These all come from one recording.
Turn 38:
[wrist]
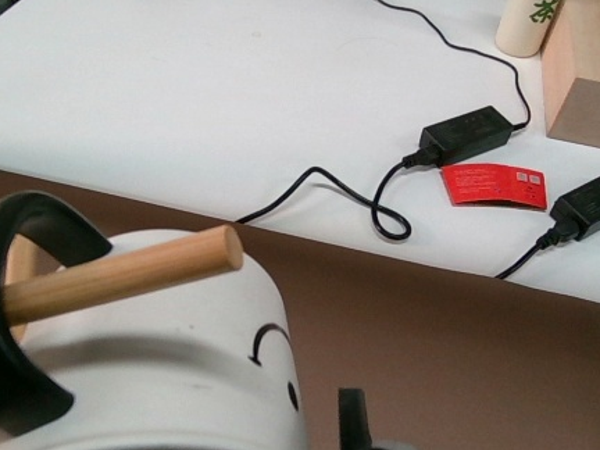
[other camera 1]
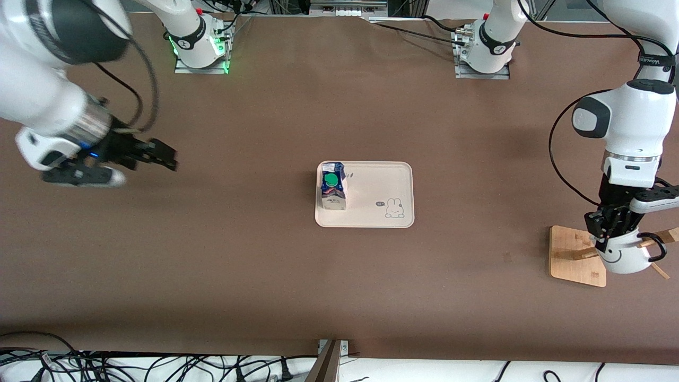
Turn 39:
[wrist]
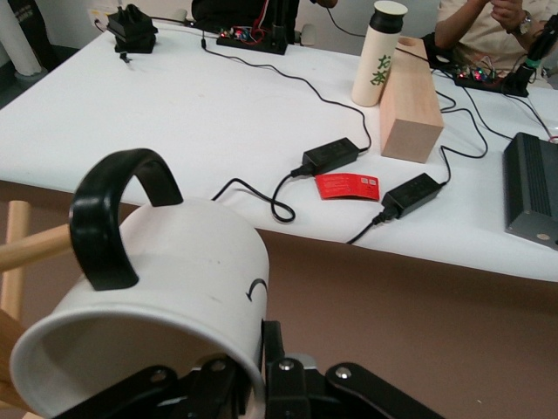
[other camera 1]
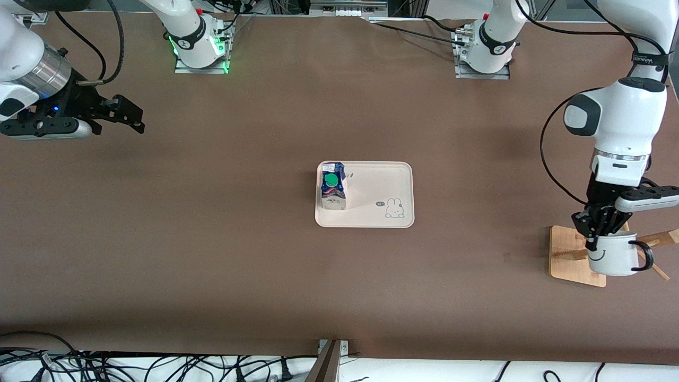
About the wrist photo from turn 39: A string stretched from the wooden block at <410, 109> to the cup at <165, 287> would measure sixty-four centimetres.
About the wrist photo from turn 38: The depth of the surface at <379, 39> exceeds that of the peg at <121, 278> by sixty-six centimetres.
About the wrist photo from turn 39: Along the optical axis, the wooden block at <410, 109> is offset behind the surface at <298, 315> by nineteen centimetres.
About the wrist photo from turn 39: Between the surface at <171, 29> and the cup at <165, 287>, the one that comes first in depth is the cup at <165, 287>.
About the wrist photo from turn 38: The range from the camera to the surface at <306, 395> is forty-three centimetres.
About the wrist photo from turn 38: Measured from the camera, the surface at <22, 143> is sixty-one centimetres away.
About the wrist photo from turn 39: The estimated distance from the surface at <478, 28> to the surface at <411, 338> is one hundred five centimetres.
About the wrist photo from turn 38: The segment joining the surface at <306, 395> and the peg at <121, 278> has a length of thirty-five centimetres.
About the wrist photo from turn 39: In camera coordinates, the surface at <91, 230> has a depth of ten centimetres.
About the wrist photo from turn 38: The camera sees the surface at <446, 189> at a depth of fifty-nine centimetres.
